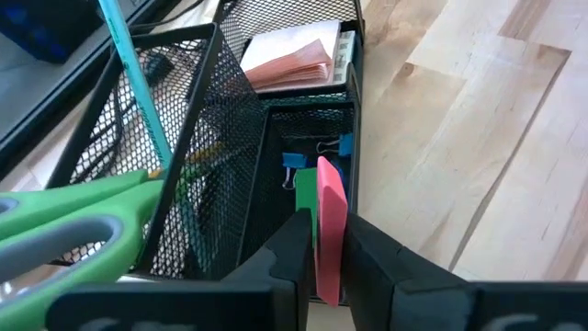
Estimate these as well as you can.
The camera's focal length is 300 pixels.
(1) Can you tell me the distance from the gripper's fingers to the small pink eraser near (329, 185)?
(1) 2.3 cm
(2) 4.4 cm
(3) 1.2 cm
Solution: 1
